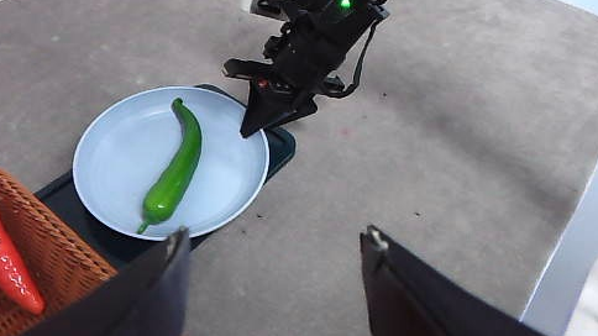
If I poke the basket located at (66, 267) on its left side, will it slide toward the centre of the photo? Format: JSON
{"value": "yes"}
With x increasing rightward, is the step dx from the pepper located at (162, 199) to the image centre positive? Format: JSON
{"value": "yes"}
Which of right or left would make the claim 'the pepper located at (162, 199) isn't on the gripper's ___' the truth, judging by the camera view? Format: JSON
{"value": "right"}
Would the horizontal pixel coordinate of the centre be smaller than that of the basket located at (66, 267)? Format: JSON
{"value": "no"}
